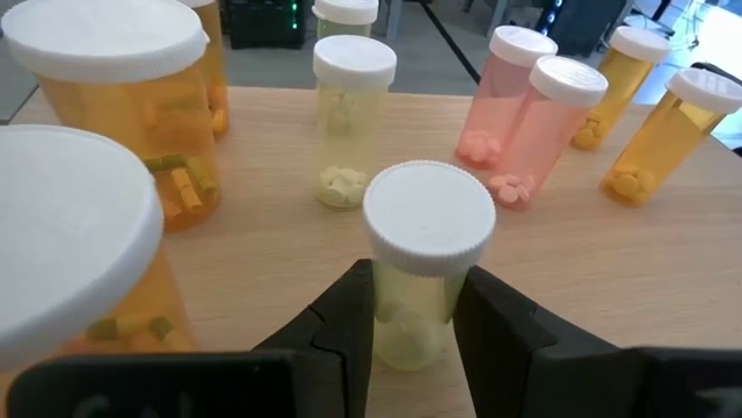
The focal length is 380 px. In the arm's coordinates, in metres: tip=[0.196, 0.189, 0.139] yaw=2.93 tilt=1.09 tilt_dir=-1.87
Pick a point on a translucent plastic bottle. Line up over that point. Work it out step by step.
Translucent plastic bottle: pixel (423, 279)
Spot straight below the gripper: (409, 278)
Gap right in the image ≈ -0.004 m
Gap up in the image ≈ -0.018 m
Image right, in the arm's axes = (cos(yaw), sin(yaw)) = (cos(2.93), sin(2.93)) = (-0.978, 0.210)
Image up, in the arm's axes = (-sin(yaw), cos(yaw)) = (-0.210, -0.978)
Move = gap right × image right + gap up × image up = -0.004 × (-0.978, 0.210) + (-0.018) × (-0.210, -0.978) = (0.008, 0.017) m
Target = tip + move = (0.196, 0.189) + (0.008, 0.017) = (0.204, 0.206) m
Length of the move = √(0.008² + 0.017²) = 0.019 m
Lined up already (within 0.02 m)? 0.019 < 0.02, so yes
